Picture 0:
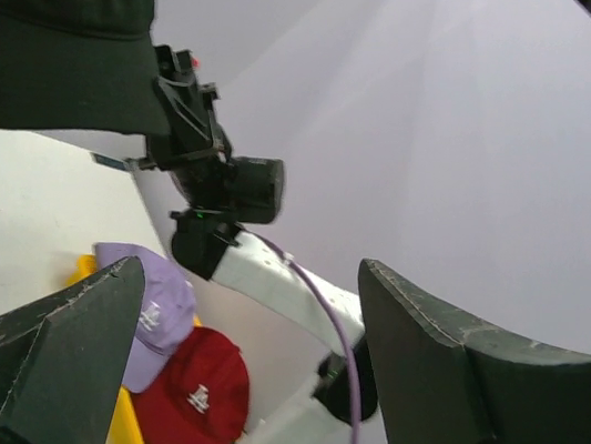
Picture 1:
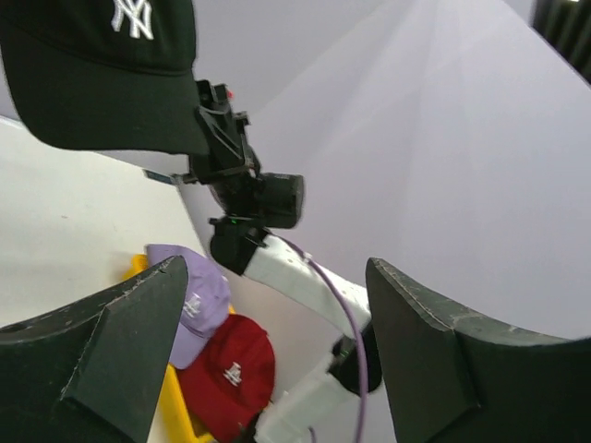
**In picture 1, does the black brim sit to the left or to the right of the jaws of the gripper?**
Left.

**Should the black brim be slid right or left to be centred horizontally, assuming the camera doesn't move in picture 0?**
Right.

